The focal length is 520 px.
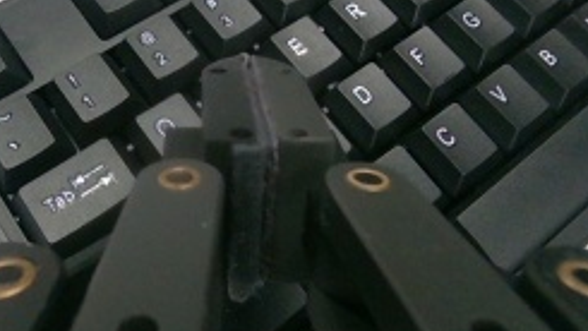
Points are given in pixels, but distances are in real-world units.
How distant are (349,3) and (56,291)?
0.101 metres

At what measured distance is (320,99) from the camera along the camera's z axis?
12.6 cm

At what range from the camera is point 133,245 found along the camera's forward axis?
60 mm

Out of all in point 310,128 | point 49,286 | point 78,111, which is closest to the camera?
point 49,286

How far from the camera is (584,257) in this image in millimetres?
69

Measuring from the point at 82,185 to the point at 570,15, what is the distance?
0.430ft

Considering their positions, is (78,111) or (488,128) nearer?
(78,111)

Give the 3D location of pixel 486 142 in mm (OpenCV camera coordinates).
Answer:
(43, -5, 126)

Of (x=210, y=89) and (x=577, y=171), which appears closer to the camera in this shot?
(x=210, y=89)

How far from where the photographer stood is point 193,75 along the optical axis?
0.119 meters

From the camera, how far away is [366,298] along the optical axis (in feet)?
0.209

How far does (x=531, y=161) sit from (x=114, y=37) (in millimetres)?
101

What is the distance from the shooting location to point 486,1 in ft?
0.464

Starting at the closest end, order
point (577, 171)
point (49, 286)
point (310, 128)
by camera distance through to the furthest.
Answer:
point (49, 286) < point (310, 128) < point (577, 171)

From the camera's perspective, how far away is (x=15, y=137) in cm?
10.2

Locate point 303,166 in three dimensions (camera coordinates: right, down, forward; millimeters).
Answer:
(1, 0, 79)

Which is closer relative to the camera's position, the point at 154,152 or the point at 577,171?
the point at 154,152

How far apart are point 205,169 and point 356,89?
57 mm

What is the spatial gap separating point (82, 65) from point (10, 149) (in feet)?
0.081

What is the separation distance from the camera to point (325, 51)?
12.5 cm

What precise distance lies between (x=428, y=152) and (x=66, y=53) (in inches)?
3.40

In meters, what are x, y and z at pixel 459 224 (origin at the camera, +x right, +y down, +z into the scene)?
(0.035, 0.012, 0.119)

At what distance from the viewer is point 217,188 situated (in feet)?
0.236
